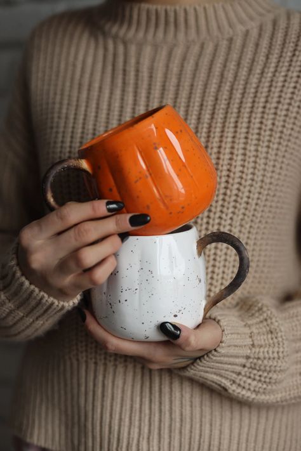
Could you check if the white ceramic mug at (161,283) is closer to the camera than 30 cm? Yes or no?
No.
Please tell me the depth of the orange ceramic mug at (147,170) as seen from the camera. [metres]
Depth: 0.623 m.
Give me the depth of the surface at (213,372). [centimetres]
I'd say 74.4 cm.
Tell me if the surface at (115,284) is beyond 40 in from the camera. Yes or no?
No.
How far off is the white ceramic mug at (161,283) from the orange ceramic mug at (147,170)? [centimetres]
Somewhere around 9.3 cm.
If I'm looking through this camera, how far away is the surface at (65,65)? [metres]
Looks like 0.895 m.
